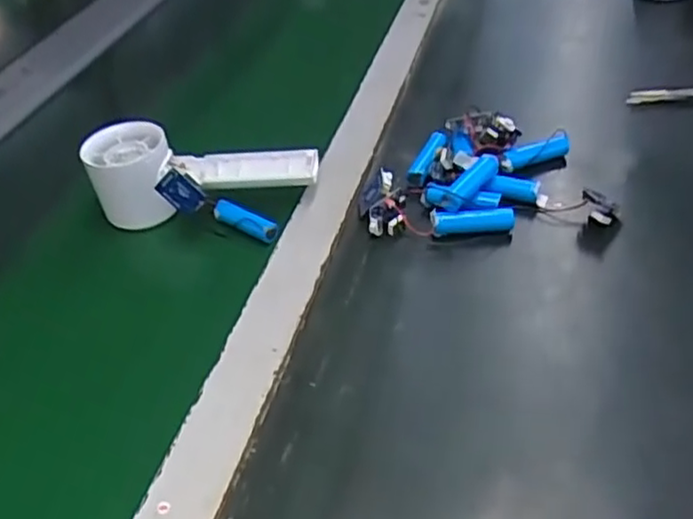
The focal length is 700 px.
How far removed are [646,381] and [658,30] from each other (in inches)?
19.96

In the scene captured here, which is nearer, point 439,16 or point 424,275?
point 424,275

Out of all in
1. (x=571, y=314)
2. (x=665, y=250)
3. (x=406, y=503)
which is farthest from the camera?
(x=665, y=250)

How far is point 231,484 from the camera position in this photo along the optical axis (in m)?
0.32

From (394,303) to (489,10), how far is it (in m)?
0.49

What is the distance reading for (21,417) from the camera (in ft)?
1.71

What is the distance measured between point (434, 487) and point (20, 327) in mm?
355

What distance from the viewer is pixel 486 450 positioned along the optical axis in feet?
1.09

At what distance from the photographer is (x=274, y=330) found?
394mm

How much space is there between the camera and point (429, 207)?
0.46 metres

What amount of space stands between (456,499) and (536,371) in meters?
0.08

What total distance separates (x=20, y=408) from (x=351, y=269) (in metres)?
0.28

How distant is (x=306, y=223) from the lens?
474mm

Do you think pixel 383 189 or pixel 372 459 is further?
pixel 383 189

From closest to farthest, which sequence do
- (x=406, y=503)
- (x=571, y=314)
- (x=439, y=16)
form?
(x=406, y=503) → (x=571, y=314) → (x=439, y=16)

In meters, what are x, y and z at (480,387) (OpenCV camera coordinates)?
(0.068, 0.065, 0.356)

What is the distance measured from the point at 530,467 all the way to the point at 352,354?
0.11 meters

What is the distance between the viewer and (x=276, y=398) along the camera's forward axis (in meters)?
0.36

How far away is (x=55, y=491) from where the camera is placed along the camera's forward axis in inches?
20.40

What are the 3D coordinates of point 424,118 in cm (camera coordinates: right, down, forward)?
(6.5, -11.8, 58.6)

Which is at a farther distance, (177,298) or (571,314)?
(177,298)

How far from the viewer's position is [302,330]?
0.39 m

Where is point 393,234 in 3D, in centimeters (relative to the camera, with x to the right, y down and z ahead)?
(3.0, -1.6, 45.2)
